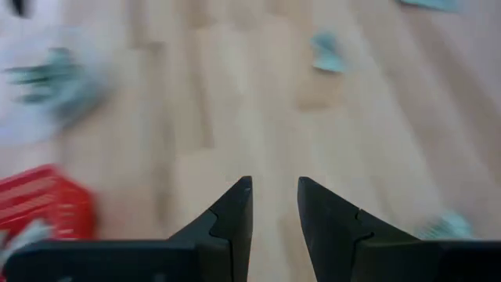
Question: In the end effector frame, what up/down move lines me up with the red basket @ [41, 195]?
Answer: down by 6.9 cm

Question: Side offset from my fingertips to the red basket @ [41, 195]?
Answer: left by 20.7 cm

